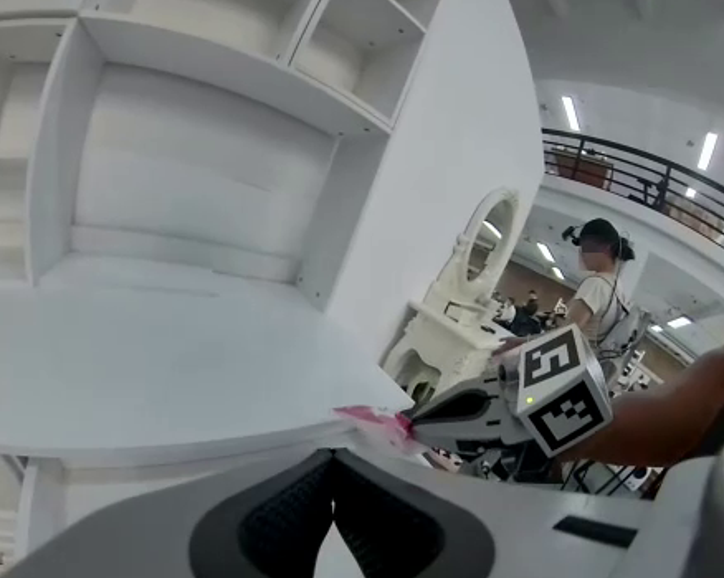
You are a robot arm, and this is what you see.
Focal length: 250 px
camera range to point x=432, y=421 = 25 cm
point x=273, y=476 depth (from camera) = 6 cm
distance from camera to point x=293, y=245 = 82 cm
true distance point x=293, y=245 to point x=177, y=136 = 47 cm
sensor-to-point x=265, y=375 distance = 35 cm
